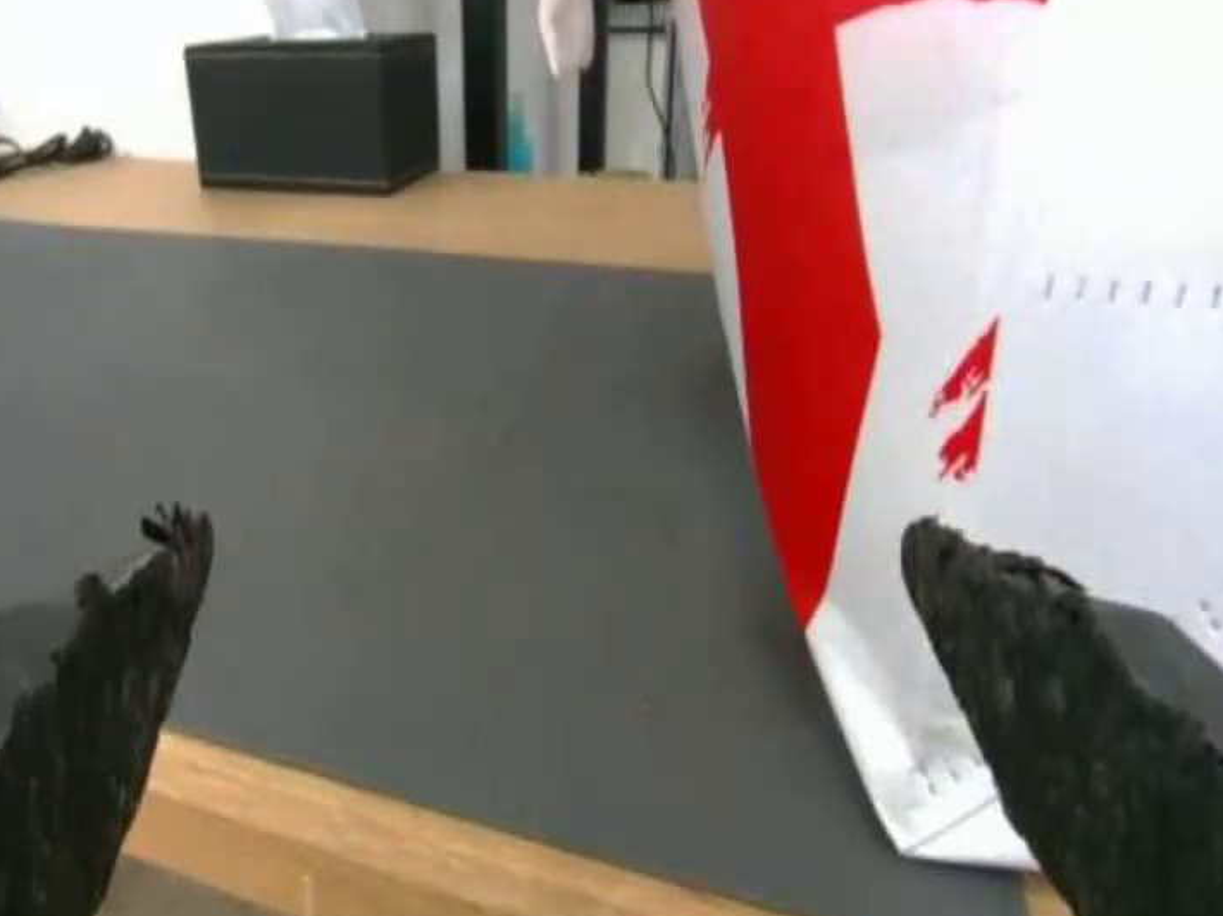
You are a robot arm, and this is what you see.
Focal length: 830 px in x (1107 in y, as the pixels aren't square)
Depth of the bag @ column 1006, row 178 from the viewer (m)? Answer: 0.153 meters
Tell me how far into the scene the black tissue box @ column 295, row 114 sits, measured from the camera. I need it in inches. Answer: 29.4 inches
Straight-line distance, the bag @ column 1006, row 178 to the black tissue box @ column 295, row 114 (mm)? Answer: 695 millimeters
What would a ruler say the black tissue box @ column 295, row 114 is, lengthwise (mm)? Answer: 229 millimeters
